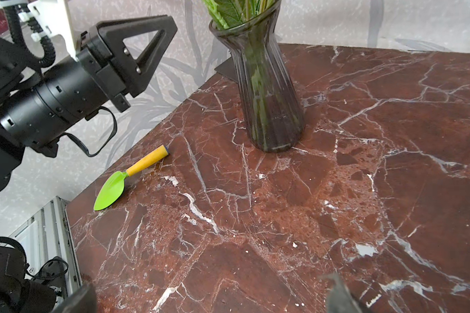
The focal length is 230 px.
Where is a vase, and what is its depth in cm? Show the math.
Pixel: (273, 116)
Opposite edges: (249, 20), (293, 145)
Size in the image = sqrt((293 - 249)^2 + (145 - 20)^2) = 133 px
Actual size ≈ 20.0 cm
Depth = focal length * actual size / size in the image = 230 * 20.0 / 133 = 34.6 cm
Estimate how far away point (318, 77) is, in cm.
49.4
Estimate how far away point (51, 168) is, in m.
0.609
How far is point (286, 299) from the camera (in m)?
0.272
